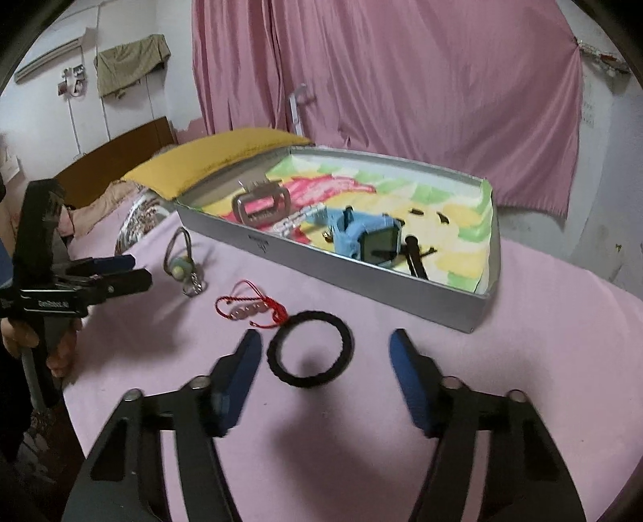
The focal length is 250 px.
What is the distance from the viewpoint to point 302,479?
0.307ft

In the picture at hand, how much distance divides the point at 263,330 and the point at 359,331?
0.066 m

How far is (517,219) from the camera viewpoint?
3.297ft

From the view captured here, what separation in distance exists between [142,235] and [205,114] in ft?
5.411

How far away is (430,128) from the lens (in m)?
0.978

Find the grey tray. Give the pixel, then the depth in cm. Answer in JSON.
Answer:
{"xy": [361, 277], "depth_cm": 16.6}

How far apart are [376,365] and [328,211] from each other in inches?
6.18

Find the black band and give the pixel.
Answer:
(311, 348)

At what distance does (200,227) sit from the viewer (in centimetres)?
25.9

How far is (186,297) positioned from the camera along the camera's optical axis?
19.7 centimetres

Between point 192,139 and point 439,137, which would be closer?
point 439,137

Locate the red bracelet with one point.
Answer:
(251, 307)

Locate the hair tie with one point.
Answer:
[181, 256]

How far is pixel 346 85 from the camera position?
40.51 inches

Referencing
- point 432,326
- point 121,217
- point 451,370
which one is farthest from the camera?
point 121,217

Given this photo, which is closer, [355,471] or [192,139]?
[355,471]

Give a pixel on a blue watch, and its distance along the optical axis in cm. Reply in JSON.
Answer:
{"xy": [369, 239], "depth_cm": 17.4}

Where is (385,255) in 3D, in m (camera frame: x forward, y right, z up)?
(0.189, 0.048, 0.011)

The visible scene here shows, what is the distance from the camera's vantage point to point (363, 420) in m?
0.118

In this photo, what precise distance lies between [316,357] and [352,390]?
0.103ft

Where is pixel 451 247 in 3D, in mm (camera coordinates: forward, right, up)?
(215, 123, 23)

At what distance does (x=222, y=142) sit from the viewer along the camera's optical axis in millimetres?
675
